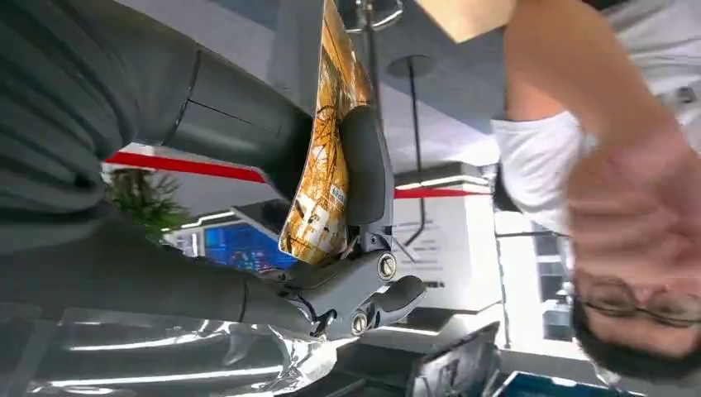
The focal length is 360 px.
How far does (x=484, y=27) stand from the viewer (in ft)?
1.679

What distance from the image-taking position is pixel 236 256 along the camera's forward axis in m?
5.474

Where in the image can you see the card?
(324, 156)

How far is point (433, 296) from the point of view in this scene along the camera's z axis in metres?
5.055
